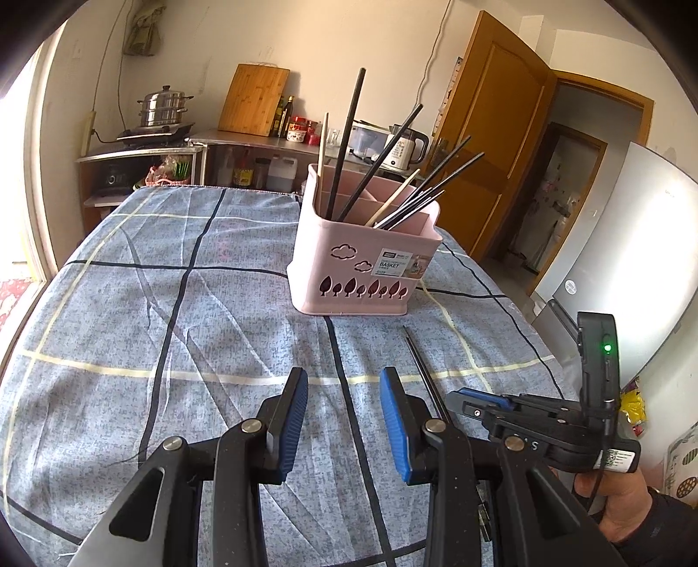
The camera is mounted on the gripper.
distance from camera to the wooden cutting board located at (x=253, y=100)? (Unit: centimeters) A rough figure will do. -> Depth: 110 centimeters.
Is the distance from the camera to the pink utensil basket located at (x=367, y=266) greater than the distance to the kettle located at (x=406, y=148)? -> No.
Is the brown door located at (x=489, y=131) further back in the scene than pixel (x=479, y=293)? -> Yes.
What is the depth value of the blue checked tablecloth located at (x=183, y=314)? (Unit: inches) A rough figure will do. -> It's about 9 inches away.
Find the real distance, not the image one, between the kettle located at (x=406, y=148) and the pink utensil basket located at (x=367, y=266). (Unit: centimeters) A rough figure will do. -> I get 116 centimeters.
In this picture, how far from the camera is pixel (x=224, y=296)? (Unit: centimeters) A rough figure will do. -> That's 27 centimeters.
